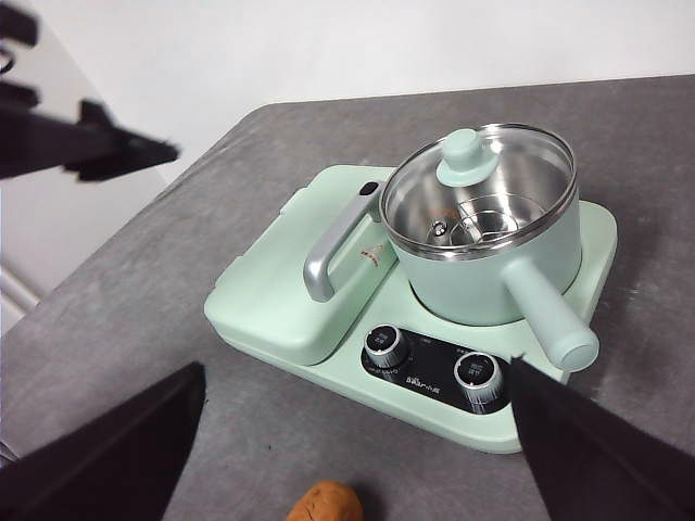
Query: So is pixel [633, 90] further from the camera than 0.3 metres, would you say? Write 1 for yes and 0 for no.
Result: 1
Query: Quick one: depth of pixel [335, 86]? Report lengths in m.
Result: about 0.969 metres
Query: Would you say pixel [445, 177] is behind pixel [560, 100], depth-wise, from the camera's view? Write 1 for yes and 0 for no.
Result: 0
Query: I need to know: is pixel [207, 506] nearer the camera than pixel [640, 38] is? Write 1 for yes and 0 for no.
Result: 1
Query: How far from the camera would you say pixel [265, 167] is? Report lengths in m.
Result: about 0.887 metres
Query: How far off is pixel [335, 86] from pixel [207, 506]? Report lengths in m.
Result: about 0.777 metres
